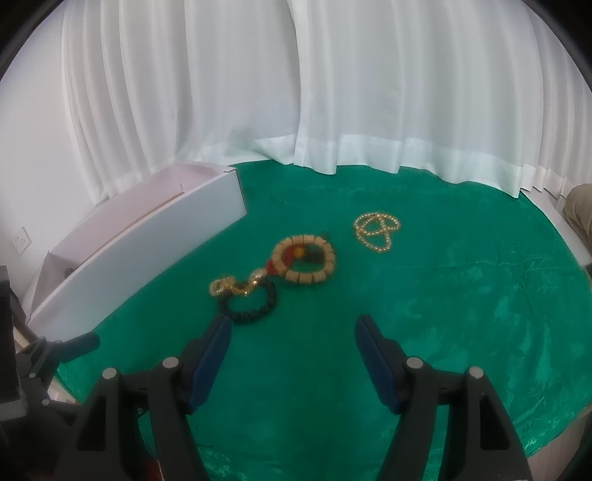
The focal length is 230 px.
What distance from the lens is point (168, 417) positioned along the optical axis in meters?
0.046

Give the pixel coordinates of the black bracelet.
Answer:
(252, 305)

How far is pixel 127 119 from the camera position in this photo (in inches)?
22.80

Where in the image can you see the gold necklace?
(376, 231)

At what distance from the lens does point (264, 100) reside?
0.530m

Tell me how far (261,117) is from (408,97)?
0.402m

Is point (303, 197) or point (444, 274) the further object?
point (303, 197)

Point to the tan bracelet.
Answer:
(306, 259)

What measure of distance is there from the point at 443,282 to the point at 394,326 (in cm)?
10.2

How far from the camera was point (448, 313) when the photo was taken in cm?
22.0

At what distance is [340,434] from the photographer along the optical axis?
0.488ft

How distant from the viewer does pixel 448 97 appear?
1.135ft

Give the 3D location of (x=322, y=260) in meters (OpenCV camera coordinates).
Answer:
(0.042, 0.008, 0.316)

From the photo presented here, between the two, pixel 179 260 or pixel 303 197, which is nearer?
pixel 179 260

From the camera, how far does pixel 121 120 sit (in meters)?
0.575

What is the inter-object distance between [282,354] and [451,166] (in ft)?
1.841

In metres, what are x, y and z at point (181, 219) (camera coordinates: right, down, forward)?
(-0.183, -0.058, 0.345)

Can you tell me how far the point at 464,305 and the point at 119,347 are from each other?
47.2cm

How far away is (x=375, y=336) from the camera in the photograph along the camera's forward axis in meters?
0.090

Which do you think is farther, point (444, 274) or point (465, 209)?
point (465, 209)
